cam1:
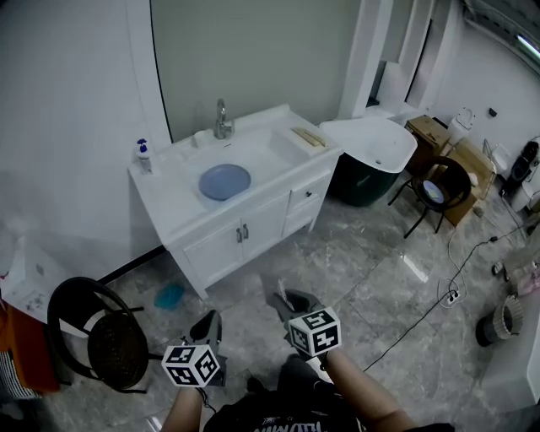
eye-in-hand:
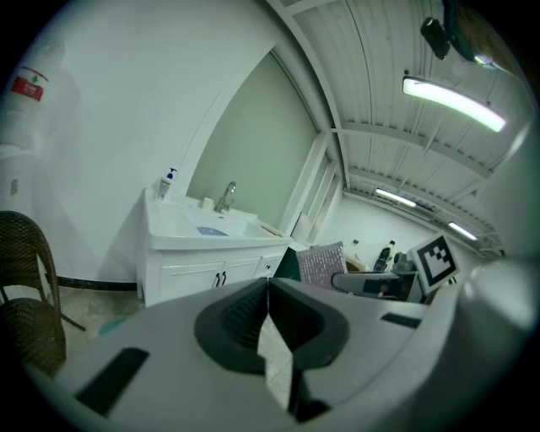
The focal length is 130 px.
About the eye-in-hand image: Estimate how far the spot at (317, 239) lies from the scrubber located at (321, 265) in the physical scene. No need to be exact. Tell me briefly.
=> About 3.7 meters.
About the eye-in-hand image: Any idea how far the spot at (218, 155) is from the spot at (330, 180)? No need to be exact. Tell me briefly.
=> Roughly 2.7 meters.
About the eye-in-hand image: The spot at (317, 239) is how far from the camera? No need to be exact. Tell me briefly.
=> Depth: 3.6 meters.
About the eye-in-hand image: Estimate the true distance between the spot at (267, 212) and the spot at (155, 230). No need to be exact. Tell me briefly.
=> ~1.5 meters
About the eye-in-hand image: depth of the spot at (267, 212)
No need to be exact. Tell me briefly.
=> The depth is 1.7 meters.
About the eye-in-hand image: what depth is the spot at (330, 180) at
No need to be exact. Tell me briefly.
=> Close to 2.8 meters.
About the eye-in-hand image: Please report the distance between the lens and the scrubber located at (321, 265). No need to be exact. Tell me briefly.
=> I'd estimate 0.2 meters.
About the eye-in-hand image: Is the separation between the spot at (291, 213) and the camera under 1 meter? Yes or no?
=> No
